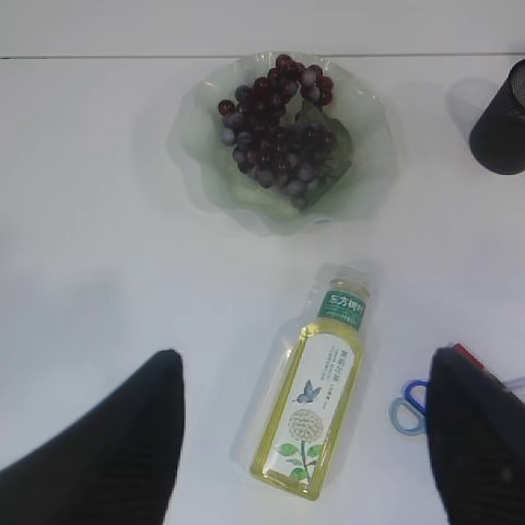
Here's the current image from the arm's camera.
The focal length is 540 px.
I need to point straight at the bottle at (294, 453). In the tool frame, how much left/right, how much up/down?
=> 0.6 centimetres to the left, 23.4 centimetres down
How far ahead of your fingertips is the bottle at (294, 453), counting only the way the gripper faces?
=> 23.7 centimetres
